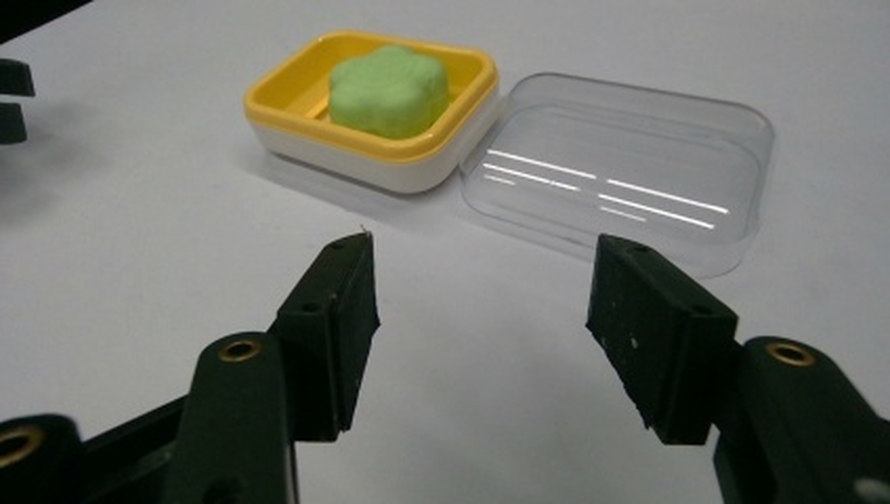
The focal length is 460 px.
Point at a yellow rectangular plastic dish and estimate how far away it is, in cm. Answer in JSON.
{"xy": [406, 164], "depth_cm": 21.2}
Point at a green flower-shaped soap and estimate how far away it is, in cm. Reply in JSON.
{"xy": [387, 82], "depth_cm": 22.4}
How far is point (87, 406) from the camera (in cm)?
18.5
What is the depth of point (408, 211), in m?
0.23
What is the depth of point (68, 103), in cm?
35.7
